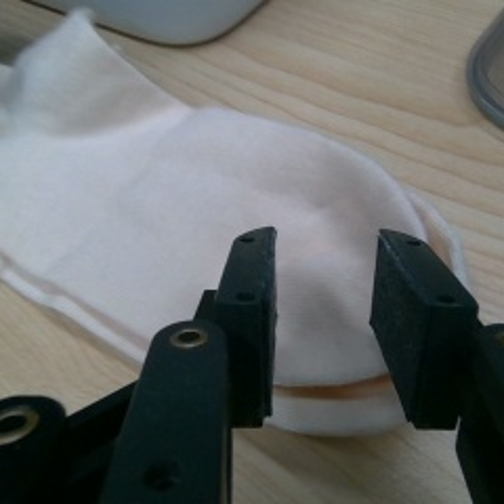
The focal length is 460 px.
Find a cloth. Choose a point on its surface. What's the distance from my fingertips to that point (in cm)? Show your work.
Where the fingertips would meet: pixel (325, 278), depth: about 11.2 cm
Cloth: pixel (85, 185), depth: about 14.7 cm
Forward = object depth - fingertip depth = 14.7 - 11.2 = 3.5 cm
Right of the fingertips: about -7.5 cm
Down from the fingertips: about -2.8 cm
Total distance = sqrt(forward^2 + right^2 + down^2) = sqrt(3.5^2 + (-7.5)^2 + (-2.8)^2) = 8.7 cm
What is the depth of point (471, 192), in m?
0.15
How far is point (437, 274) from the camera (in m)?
0.08
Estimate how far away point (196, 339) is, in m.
0.07
